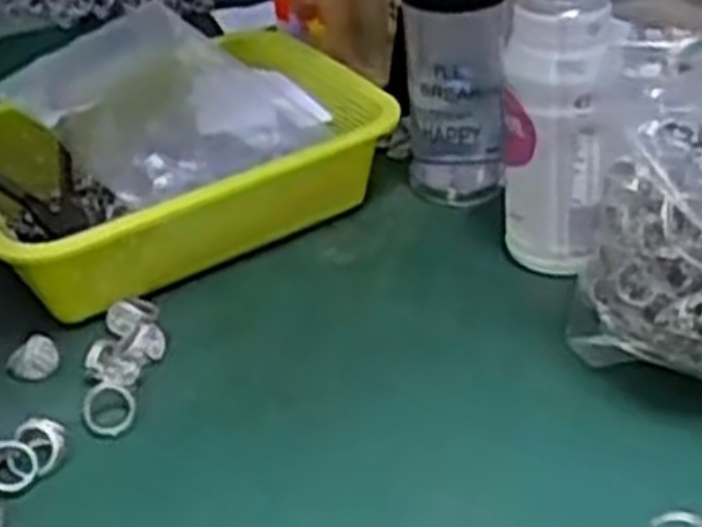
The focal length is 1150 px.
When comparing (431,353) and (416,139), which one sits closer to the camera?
(431,353)

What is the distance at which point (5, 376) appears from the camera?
65.3 centimetres

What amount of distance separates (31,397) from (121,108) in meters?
0.214

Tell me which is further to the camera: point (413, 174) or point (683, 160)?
point (413, 174)

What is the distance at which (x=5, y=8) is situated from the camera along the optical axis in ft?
3.616

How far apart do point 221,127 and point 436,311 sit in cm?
20.8

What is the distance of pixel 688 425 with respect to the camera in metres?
0.577

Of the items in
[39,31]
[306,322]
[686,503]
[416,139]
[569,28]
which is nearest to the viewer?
[686,503]

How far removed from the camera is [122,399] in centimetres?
61.8

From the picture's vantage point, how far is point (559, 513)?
54.2cm

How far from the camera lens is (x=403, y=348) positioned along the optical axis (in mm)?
672

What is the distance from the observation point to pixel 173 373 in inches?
25.43

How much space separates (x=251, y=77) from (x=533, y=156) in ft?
0.759

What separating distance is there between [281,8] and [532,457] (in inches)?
19.79

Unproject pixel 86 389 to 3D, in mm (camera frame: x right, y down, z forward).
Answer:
(-140, 67, 630)

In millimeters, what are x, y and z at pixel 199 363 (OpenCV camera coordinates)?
(-85, 56, 657)

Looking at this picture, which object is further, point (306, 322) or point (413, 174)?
point (413, 174)

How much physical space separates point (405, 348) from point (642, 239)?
0.166 meters

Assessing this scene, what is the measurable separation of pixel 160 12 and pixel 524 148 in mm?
295

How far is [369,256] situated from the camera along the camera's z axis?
0.729 meters

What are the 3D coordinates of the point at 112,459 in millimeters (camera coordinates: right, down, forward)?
(-121, 99, 602)

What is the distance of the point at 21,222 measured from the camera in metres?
0.733

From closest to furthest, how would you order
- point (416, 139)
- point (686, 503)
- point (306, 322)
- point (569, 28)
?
point (686, 503) → point (569, 28) → point (306, 322) → point (416, 139)
